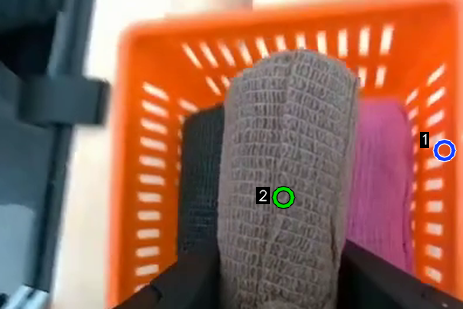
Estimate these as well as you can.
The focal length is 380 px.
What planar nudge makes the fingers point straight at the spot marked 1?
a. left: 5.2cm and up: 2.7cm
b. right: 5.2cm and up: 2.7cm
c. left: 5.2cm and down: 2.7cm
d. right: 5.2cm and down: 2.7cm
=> b. right: 5.2cm and up: 2.7cm
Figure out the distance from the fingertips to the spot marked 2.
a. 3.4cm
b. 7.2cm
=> a. 3.4cm
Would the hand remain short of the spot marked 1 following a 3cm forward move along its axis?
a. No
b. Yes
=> a. No
